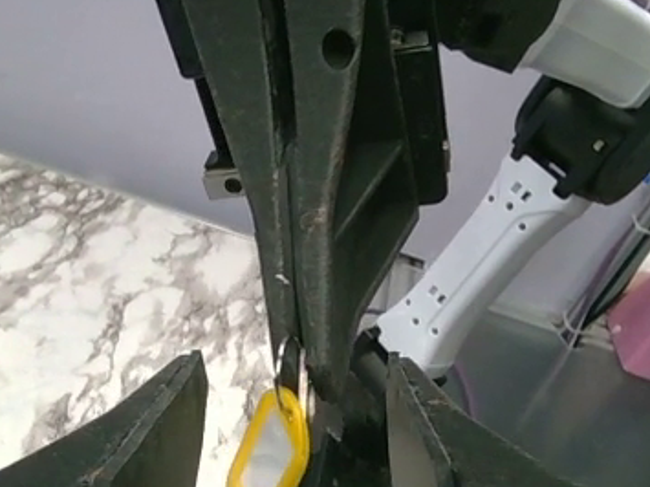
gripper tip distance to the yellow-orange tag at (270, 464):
2.7 cm
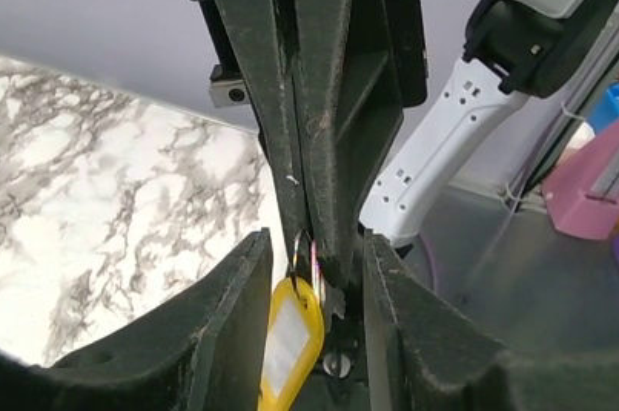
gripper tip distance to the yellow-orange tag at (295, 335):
2.2 cm
